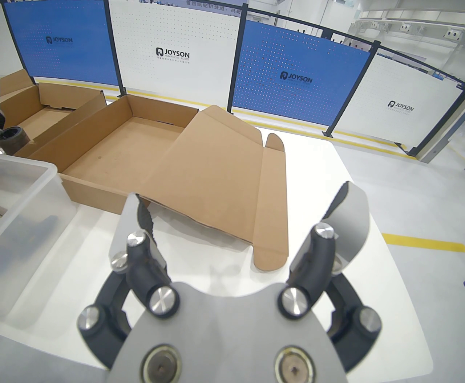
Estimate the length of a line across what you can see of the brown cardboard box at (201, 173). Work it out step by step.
Physical size ≈ 48.4 cm
Endpoints: (73, 126), (286, 205)
Size in pixels = √((286 − 73)² + (205 − 126)²) = 227 px
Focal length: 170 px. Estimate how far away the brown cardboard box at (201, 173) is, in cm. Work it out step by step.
Depth = focal length × physical size ÷ size in pixels = 170 × 48.4 ÷ 227 = 36.2 cm
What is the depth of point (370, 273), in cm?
29.6
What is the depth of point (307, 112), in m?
2.34
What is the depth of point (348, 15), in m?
2.18
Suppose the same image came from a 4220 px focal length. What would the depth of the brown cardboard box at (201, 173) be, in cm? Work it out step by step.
Depth = focal length × physical size ÷ size in pixels = 4220 × 48.4 ÷ 227 = 899.8 cm
